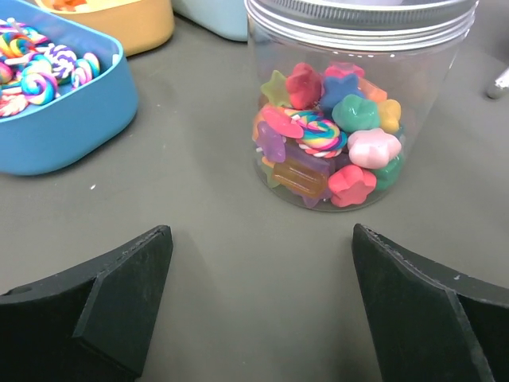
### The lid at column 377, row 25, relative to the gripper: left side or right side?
The lid at column 377, row 25? right.

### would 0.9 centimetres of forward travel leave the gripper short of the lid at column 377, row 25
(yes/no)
yes

